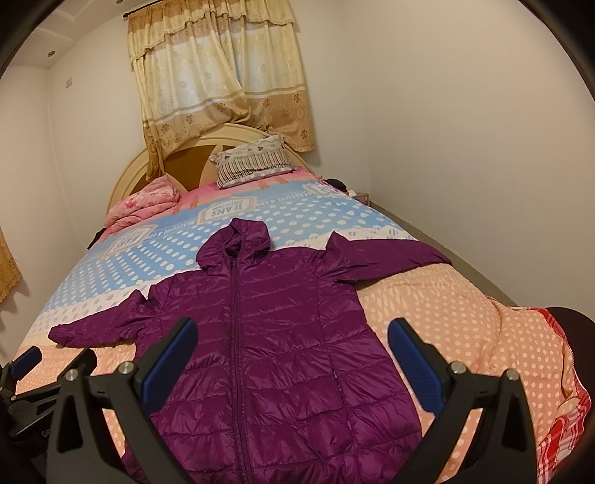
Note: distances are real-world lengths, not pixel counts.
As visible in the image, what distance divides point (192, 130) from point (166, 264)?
131.6 cm

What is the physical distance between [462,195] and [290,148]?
1330 mm

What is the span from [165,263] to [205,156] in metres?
1.266

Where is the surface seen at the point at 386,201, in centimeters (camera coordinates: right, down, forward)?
(85.5, -46.2, 189.7)

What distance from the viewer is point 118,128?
4.163ft

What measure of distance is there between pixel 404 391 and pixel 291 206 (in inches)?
29.71

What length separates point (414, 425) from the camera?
176 millimetres

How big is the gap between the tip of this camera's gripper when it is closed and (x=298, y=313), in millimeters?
284

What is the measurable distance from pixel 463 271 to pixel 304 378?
1.440 m

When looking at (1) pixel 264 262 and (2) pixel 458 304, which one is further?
(1) pixel 264 262

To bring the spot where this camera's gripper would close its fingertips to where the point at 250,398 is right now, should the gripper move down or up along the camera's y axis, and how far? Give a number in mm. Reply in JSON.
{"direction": "down", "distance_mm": 151}

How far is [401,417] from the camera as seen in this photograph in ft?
0.628

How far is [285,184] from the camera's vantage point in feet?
3.997

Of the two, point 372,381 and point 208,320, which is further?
point 208,320

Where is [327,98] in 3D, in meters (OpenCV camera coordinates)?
(0.312, -1.328, 1.617)

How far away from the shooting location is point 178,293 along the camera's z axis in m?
0.510

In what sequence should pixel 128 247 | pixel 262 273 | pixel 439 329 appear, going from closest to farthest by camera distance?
pixel 439 329 → pixel 262 273 → pixel 128 247

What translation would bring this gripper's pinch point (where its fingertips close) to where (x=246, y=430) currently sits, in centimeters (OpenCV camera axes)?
(-5.4, 17.3, 7.6)

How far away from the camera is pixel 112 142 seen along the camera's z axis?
1.302m

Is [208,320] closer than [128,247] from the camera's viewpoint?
Yes

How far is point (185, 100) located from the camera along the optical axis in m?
1.319

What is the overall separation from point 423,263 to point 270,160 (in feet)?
4.474

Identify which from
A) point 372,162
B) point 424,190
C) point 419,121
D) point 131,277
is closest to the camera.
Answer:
point 131,277

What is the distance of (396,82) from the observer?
1158 mm

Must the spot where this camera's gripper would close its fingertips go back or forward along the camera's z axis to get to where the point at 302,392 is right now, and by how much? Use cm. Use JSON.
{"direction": "forward", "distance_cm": 12.7}

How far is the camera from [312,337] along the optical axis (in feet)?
1.127

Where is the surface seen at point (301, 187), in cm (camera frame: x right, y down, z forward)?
(5.0, -32.6, 109.8)
